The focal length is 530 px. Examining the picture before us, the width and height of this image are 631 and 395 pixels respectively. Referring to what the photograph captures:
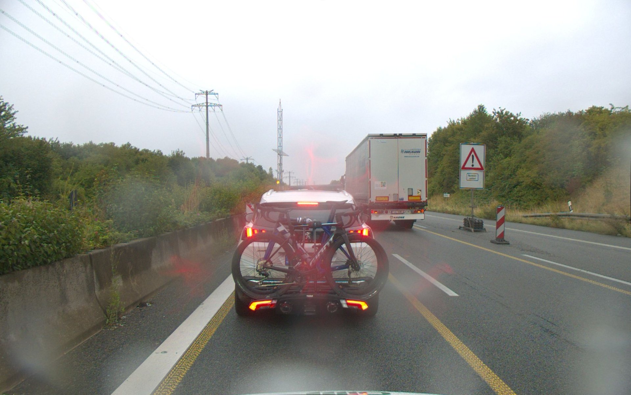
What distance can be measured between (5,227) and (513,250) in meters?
13.6

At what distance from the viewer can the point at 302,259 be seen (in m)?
5.84

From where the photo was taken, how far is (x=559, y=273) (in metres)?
10.6

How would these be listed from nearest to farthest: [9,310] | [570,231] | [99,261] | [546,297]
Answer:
1. [9,310]
2. [99,261]
3. [546,297]
4. [570,231]

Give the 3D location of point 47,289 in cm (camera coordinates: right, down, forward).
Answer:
(-262, 87, 509)

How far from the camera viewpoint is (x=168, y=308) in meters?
7.30

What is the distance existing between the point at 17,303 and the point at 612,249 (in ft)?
52.5

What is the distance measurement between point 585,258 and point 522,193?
97.2 ft

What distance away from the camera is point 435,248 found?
51.5 ft

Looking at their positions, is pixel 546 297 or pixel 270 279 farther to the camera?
pixel 546 297

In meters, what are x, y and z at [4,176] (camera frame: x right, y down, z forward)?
(-24.85, -1.34, 41.68)

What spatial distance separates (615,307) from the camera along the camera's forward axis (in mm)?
7391

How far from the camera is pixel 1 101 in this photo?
40195mm

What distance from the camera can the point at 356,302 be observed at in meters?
5.50

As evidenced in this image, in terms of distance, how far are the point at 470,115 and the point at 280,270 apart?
65359 millimetres

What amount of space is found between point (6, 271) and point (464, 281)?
7307 millimetres

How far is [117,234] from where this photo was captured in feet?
26.6

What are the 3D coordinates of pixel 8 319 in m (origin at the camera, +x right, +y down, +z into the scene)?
(-2.56, 0.98, 4.36)

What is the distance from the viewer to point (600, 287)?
360 inches

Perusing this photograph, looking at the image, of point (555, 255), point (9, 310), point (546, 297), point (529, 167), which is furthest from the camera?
point (529, 167)

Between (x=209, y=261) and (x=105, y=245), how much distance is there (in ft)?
17.8

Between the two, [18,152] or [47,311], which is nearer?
[47,311]

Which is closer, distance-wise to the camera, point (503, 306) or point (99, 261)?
point (99, 261)
